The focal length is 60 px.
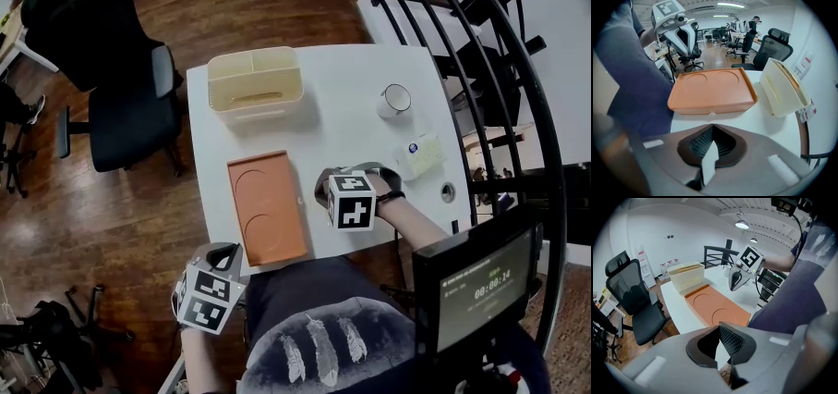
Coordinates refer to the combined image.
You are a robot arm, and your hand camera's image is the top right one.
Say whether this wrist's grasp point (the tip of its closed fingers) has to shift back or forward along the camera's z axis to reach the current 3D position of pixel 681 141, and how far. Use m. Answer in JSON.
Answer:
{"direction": "back", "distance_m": 0.064}

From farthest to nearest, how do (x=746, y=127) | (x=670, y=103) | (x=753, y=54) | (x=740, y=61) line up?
1. (x=753, y=54)
2. (x=740, y=61)
3. (x=746, y=127)
4. (x=670, y=103)

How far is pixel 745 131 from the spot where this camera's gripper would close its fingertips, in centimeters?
6.3

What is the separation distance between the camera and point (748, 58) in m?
1.824

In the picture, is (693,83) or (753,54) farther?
(753,54)

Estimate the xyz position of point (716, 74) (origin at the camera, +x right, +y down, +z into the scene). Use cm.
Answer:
(0.4, -7.3, 19.0)

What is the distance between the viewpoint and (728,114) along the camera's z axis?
0.184 m

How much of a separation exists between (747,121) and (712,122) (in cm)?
11.2

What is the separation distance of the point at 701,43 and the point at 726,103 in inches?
211.47

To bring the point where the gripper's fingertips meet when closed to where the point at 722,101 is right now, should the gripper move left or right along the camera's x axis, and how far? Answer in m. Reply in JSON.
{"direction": "right", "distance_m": 0.024}

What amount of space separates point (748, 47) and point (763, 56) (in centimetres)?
129.7

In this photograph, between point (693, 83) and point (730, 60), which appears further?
point (730, 60)

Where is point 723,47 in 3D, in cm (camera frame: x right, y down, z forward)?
(44.5, -251.8, 248.6)

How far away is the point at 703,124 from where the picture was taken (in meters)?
0.172

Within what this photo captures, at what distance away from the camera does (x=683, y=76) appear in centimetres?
19.7

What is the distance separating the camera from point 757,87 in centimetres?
23.9

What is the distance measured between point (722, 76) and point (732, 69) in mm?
53

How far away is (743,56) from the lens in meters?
0.818

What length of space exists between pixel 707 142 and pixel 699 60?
7.948 feet

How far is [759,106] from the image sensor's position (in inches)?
7.51

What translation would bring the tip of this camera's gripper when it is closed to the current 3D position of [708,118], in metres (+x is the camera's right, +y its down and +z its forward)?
(-0.018, 0.020, 0.075)

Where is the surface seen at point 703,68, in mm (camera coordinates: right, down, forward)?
(-357, -810, 1587)

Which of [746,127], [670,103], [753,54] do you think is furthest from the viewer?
[753,54]

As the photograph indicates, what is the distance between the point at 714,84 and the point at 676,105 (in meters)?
0.121

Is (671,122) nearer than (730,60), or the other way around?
(671,122)

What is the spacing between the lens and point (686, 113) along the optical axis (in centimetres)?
17.0

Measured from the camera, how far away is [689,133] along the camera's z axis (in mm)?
61
